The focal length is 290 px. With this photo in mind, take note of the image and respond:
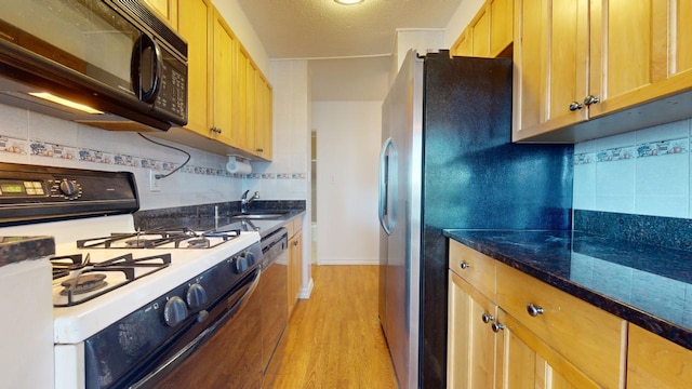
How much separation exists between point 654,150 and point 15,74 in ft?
6.11

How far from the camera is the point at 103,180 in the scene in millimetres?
1139

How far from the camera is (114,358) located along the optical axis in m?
0.48

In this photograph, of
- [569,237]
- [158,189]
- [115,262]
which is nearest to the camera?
[115,262]

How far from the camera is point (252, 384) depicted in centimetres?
116

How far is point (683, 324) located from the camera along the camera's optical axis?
435mm

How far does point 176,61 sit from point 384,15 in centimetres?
167

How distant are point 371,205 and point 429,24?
255 cm

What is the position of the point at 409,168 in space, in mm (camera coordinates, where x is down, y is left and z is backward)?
(-129, -308, -1412)

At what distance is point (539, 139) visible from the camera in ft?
4.25

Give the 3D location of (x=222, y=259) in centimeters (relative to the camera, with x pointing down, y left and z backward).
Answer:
(20, 38, -89)

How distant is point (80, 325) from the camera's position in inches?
17.1

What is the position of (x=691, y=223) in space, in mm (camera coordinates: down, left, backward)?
(91, -1096, -920)

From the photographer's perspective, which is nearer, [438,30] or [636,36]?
[636,36]

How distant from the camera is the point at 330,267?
419cm

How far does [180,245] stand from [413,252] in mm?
981

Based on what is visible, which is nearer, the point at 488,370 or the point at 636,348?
the point at 636,348

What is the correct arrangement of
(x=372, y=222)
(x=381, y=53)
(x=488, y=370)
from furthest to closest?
(x=372, y=222), (x=381, y=53), (x=488, y=370)

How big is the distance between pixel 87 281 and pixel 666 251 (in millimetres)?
1591

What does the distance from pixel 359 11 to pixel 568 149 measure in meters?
1.65

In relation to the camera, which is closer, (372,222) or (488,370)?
(488,370)

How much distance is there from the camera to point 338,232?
4379 mm

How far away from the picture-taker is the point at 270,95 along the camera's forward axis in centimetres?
285
